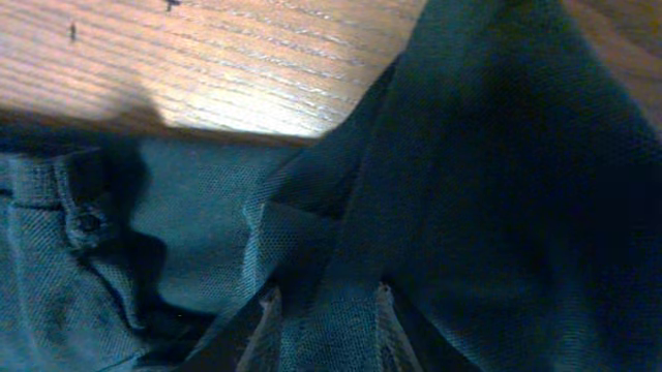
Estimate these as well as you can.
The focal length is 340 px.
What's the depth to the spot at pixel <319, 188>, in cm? Around 10.1 cm.
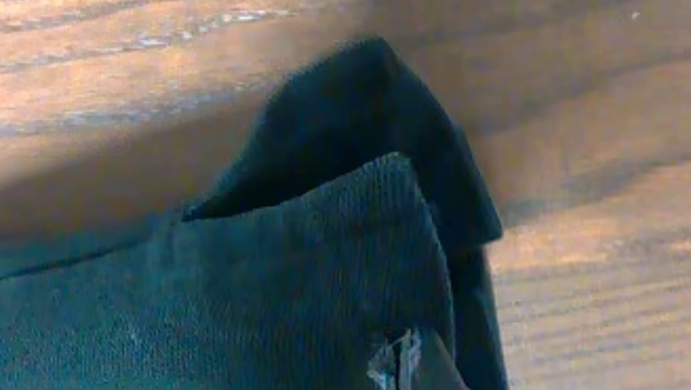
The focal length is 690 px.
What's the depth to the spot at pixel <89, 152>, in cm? Around 17.9 cm.
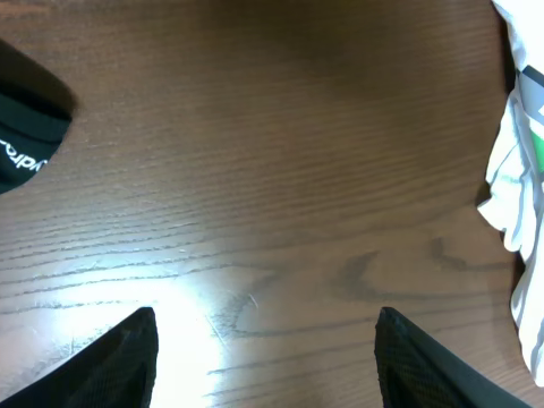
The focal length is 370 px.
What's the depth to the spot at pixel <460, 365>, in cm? Around 6.6 cm.
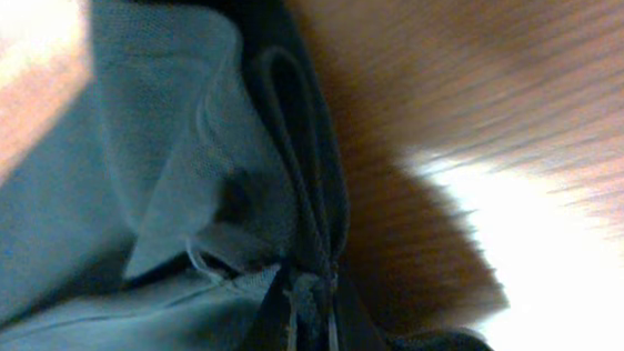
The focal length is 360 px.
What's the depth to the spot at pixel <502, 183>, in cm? Around 11.3 cm.
